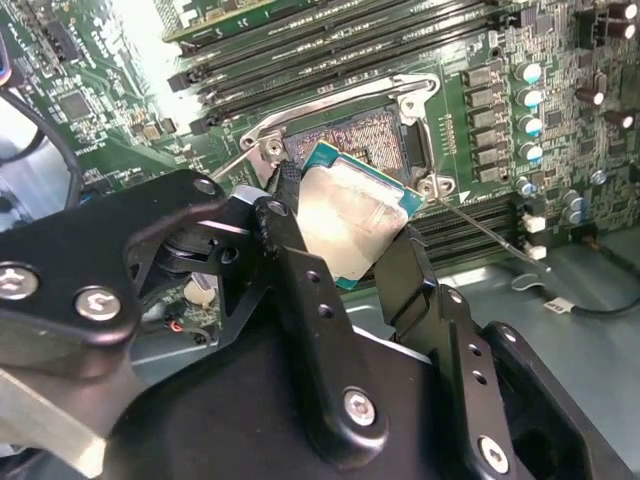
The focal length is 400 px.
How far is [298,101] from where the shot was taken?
19.3cm

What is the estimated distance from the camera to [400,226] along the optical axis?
5.76 inches

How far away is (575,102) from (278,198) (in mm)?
169

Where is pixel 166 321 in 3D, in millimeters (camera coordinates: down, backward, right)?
(52, -247, -95)

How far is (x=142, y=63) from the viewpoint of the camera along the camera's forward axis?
18.4 cm

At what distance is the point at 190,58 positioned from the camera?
0.587 ft

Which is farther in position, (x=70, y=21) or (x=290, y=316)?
(x=70, y=21)

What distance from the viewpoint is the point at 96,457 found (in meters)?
0.053

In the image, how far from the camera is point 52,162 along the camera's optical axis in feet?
0.731

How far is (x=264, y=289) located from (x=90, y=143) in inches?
6.57

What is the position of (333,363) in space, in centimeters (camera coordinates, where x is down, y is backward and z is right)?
(2.1, -6.7, 0.3)

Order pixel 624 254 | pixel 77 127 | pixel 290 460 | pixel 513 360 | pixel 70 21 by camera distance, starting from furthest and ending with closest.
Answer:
pixel 624 254, pixel 77 127, pixel 70 21, pixel 513 360, pixel 290 460

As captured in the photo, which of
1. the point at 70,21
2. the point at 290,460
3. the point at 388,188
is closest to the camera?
the point at 290,460

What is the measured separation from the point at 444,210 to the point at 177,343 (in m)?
0.202

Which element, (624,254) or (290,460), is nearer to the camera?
(290,460)

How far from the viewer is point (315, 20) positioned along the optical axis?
173 millimetres

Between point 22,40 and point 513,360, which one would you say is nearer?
point 513,360

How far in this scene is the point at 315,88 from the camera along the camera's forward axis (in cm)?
18.9

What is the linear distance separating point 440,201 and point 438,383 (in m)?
0.146

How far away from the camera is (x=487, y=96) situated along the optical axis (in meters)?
0.188

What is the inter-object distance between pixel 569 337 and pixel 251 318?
0.580ft

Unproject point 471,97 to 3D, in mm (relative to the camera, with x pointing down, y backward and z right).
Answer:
(-68, -189, 74)

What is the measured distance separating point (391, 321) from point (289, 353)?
64mm
